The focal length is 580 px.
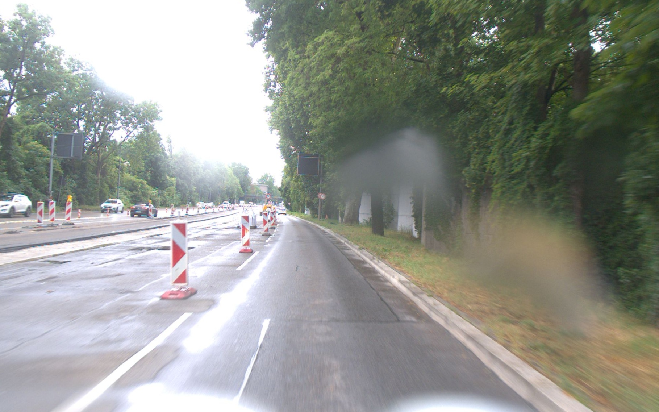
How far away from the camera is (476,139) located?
17.5 m

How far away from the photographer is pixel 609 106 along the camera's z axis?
693cm

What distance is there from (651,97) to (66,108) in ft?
225

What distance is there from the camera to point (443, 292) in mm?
9888

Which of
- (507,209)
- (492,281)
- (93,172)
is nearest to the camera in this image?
(492,281)

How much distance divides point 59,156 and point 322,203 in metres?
31.0

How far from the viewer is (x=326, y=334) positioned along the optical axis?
23.5 ft

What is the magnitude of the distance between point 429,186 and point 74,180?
52675 mm

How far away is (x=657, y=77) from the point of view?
21.9ft

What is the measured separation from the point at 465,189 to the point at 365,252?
176 inches

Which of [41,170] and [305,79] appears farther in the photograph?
[41,170]

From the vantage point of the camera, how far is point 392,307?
9089 millimetres

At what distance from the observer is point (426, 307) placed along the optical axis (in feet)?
30.0

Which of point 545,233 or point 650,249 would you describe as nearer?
point 650,249

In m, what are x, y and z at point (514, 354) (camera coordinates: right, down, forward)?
(1.82, 1.38, 5.74)

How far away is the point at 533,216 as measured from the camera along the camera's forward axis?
1513cm

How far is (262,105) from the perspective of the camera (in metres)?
77.4

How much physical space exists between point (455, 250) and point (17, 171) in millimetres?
45744

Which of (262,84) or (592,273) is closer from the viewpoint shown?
(592,273)

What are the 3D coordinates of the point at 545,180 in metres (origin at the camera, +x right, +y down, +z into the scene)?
(5.19, -0.58, 14.09)

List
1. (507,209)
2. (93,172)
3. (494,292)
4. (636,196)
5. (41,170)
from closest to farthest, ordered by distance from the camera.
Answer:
(636,196), (494,292), (507,209), (41,170), (93,172)

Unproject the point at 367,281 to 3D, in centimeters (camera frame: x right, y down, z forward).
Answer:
(80, 151, 1218)

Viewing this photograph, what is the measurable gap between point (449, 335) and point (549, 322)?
155 cm
